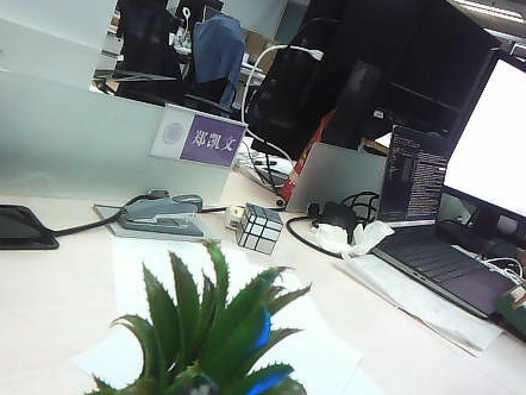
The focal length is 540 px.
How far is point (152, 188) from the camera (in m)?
0.887
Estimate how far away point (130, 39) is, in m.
2.494
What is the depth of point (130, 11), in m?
2.494
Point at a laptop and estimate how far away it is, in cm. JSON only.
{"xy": [431, 214], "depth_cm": 130.8}
